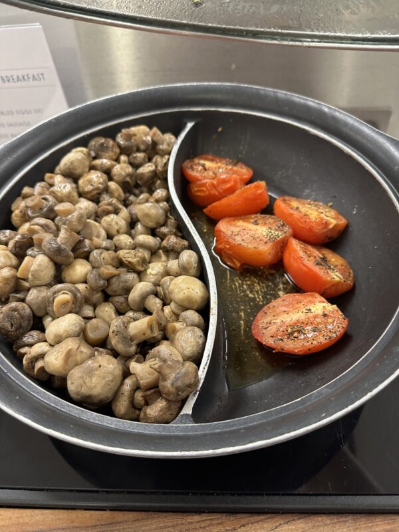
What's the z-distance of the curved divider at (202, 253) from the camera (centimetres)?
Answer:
42.6
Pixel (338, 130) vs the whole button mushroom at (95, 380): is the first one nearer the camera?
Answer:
No
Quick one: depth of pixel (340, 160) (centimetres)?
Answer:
47.0
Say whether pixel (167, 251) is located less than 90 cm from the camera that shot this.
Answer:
Yes
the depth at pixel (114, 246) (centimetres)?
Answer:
42.5
